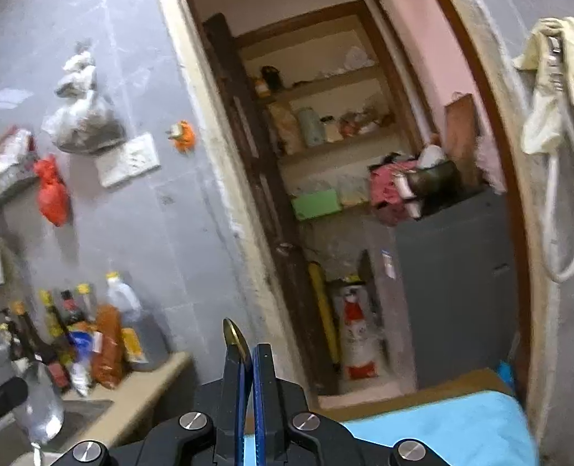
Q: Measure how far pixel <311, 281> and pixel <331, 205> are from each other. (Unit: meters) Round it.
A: 0.44 meters
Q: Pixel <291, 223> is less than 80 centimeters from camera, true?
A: no
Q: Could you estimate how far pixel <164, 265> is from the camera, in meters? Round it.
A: Roughly 0.78 meters from the viewpoint.
